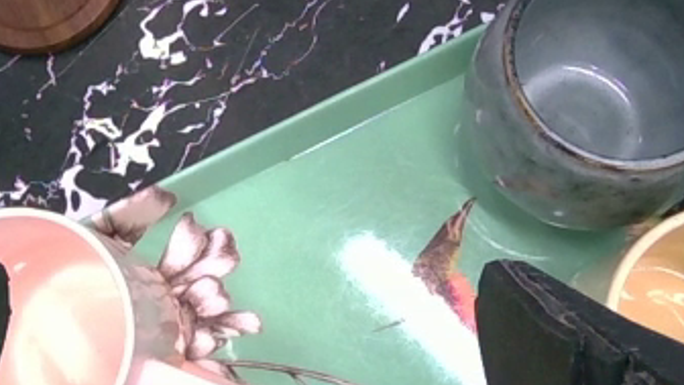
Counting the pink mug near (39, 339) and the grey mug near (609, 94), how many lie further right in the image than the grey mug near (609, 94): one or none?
none

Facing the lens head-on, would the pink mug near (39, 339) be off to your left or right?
right

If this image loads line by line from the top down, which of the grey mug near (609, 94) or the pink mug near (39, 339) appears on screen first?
the grey mug

